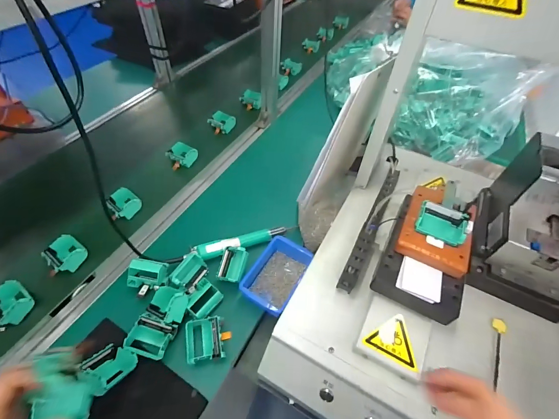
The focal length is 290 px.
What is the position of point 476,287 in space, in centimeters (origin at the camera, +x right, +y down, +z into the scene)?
(33.7, 13.4, 49.3)

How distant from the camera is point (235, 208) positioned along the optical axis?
0.81 meters

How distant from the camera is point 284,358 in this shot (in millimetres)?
450

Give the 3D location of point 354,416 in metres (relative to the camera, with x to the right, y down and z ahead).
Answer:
(0.109, 0.303, 0.422)

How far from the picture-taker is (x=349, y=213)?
58.9 centimetres

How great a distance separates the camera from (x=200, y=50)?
1.24m

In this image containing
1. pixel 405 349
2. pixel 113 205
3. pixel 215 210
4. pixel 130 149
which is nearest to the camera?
pixel 405 349

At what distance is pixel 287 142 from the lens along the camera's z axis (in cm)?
86.5

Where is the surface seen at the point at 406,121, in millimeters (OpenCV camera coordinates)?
(404, -280, 920)

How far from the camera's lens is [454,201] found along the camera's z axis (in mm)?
478

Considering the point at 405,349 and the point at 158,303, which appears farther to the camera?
the point at 158,303

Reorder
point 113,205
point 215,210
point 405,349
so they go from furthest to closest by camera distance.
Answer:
1. point 215,210
2. point 113,205
3. point 405,349

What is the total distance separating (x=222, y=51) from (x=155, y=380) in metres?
1.13

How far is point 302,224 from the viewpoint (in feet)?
2.23

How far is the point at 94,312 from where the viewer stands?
1.834 feet

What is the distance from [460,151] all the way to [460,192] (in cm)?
39.0

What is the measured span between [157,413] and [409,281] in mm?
453

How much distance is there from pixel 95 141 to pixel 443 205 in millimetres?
1017

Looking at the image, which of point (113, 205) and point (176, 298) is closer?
point (176, 298)

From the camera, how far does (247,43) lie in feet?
3.79

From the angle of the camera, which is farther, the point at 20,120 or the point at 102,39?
the point at 102,39

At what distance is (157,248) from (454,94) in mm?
954

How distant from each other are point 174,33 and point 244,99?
367 mm
